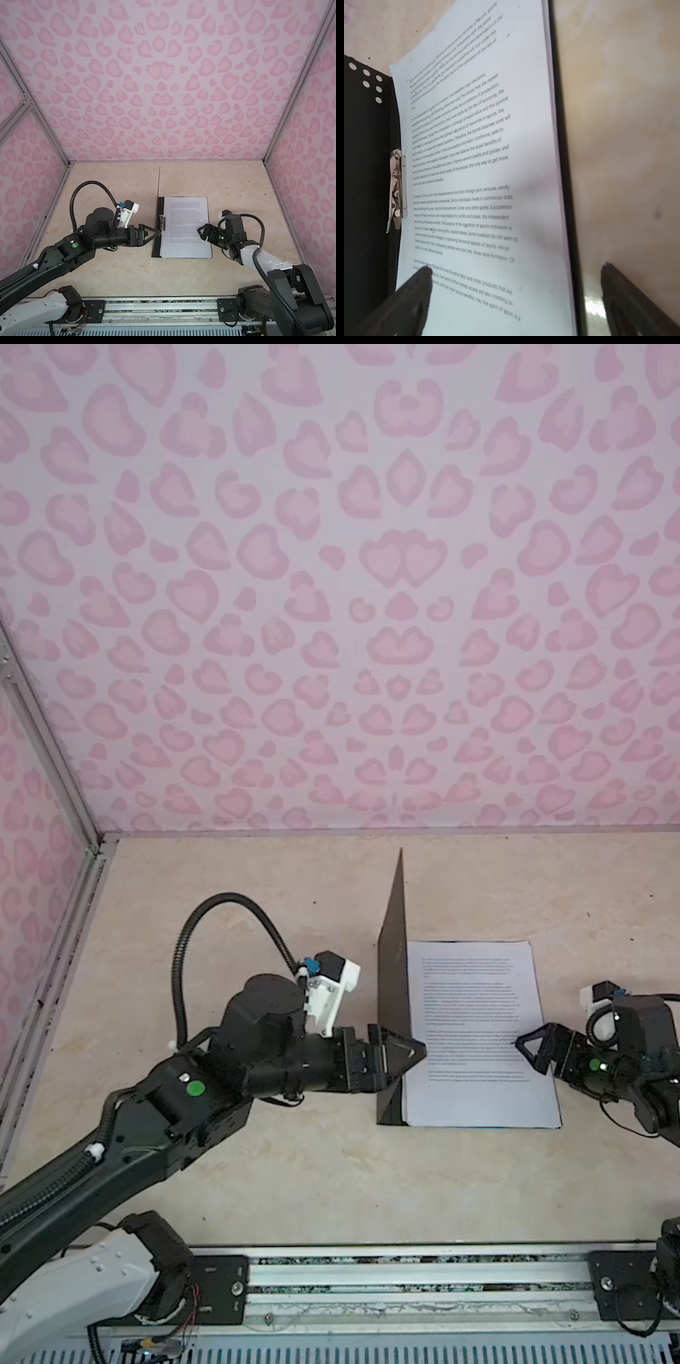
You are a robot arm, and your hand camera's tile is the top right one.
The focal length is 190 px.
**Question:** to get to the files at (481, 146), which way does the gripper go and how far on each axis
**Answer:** Move 0.025 m to the left, 0.036 m up and 0.077 m forward.

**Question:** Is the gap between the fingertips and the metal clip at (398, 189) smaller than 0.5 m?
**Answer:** yes

